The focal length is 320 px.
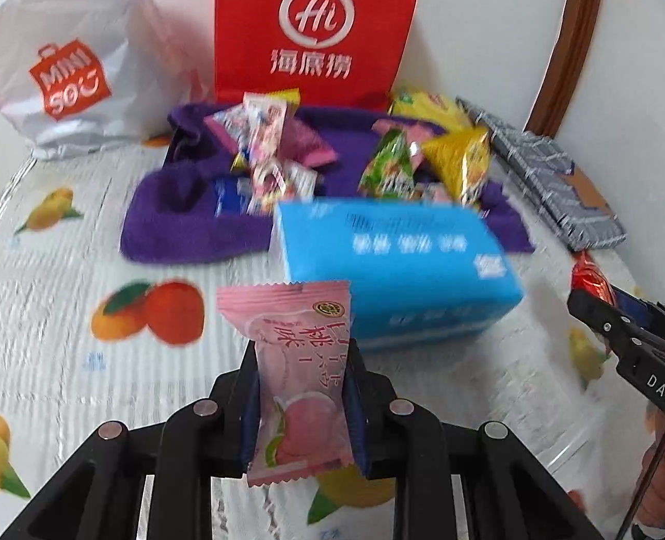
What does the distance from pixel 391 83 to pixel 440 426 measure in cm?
39.9

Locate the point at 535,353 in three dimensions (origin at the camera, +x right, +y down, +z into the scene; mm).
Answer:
(173, 70, 223)

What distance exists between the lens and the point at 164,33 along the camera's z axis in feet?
0.812

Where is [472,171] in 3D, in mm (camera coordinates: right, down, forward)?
(130, -89, 262)

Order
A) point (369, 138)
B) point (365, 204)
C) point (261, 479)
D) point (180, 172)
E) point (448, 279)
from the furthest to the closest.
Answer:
point (369, 138), point (180, 172), point (365, 204), point (448, 279), point (261, 479)

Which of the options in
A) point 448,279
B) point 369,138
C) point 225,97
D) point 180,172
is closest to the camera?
point 448,279

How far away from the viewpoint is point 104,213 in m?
0.226

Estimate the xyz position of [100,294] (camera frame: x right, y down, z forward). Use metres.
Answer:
(-0.163, 0.018, 0.181)

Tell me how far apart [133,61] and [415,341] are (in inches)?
14.21

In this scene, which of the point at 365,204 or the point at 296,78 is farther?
the point at 296,78

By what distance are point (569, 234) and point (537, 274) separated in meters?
0.106

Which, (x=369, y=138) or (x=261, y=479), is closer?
(x=261, y=479)

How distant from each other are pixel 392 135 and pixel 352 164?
6.9 centimetres

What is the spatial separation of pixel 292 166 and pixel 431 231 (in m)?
0.129

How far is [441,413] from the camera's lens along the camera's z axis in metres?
0.180

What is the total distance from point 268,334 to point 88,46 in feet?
1.085

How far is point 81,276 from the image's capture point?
18.5cm

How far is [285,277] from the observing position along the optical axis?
156 millimetres

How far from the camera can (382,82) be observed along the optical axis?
0.348 metres

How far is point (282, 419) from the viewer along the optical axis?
0.308ft

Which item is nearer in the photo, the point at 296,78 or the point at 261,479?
the point at 261,479

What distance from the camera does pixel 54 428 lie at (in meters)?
0.115

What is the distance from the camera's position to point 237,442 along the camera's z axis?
67 millimetres
